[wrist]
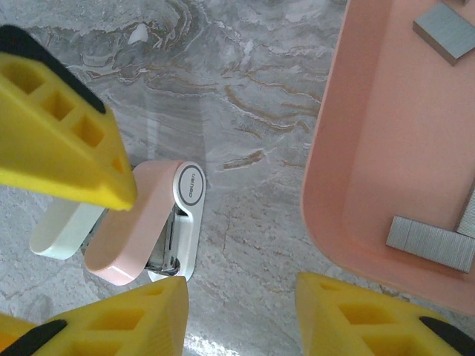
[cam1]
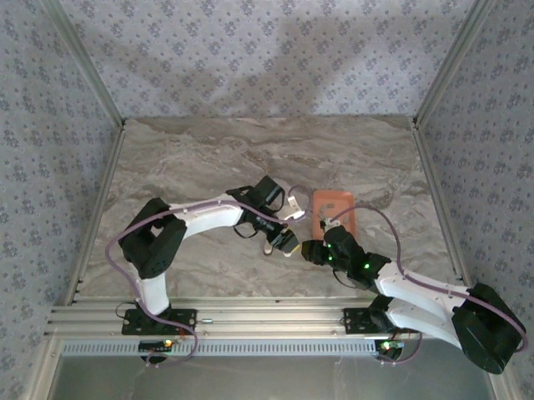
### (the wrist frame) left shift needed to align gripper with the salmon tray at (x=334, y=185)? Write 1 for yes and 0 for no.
0

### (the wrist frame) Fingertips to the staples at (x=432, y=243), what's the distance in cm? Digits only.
7.1

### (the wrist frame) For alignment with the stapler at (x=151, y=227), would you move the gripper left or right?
left

